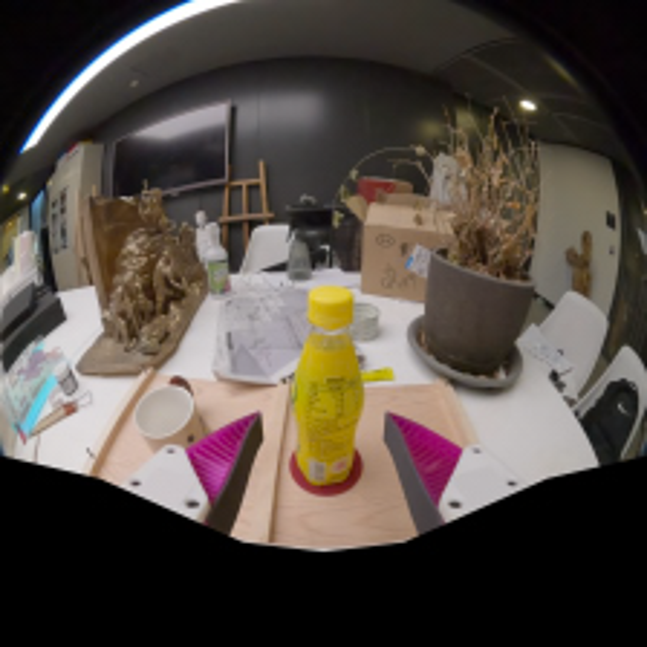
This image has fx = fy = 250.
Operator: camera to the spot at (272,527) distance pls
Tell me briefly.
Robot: Around 0.200 m.
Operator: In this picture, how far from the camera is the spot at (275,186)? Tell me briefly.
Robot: 2.074 m, roughly.
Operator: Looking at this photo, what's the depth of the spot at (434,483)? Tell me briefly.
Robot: It's 0.079 m away.
